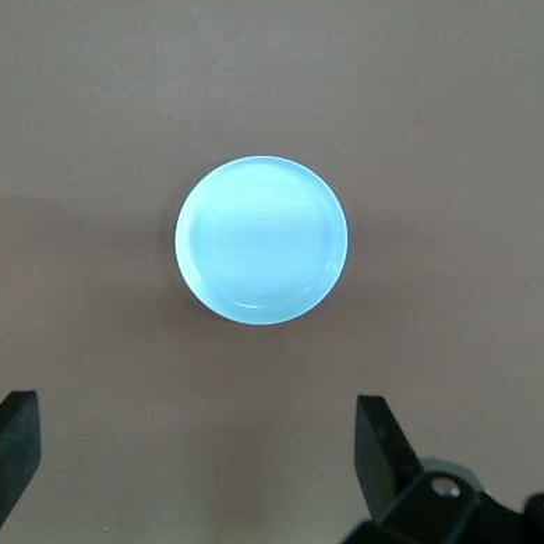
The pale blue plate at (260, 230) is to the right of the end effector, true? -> yes
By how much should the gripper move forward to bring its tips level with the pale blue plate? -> around 0.424m
